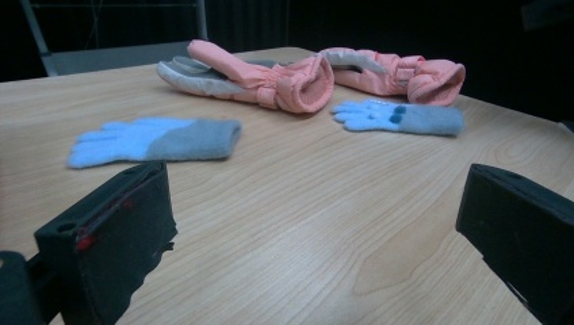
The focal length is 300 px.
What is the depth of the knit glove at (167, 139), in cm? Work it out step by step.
Actual size ≈ 13.6 cm
Endpoints: (73, 146), (238, 135)
Size in the image = √((238 − 73)² + (146 − 135)²) = 165 px
Distance = focal length × actual size ÷ size in the image = 300 × 13.6 ÷ 165 = 24.7 cm
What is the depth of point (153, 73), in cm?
43.5
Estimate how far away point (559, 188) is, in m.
0.231
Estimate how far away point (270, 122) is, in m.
0.310
